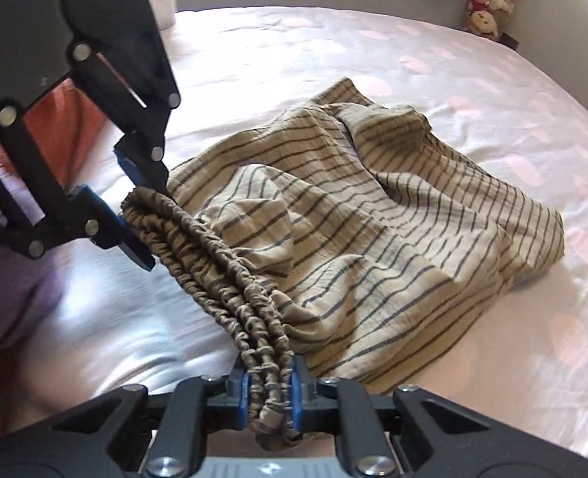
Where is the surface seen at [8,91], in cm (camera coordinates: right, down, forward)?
(-13.5, -7.7, 12.1)

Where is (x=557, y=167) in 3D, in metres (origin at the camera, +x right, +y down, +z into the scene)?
(0.437, -0.132, 0.468)

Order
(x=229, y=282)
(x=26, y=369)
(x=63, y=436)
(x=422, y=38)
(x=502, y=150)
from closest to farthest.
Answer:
(x=63, y=436)
(x=229, y=282)
(x=26, y=369)
(x=502, y=150)
(x=422, y=38)

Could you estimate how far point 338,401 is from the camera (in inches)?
3.23

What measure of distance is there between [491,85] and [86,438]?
2.672 ft

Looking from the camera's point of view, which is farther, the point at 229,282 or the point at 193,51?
the point at 193,51

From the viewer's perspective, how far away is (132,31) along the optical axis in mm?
169

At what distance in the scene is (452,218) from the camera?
0.255 meters

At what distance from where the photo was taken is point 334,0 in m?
1.466

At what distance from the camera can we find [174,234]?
162mm

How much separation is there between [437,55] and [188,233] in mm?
738

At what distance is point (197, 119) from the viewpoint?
371 mm

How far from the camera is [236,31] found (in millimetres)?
561

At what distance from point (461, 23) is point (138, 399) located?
244.5cm

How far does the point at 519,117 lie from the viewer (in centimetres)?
55.1

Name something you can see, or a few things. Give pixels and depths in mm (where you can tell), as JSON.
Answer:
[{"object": "pink bed", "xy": [518, 99], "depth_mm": 617}, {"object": "striped garment", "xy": [374, 243]}]

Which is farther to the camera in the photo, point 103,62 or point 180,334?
point 180,334

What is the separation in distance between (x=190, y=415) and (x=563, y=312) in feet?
1.250
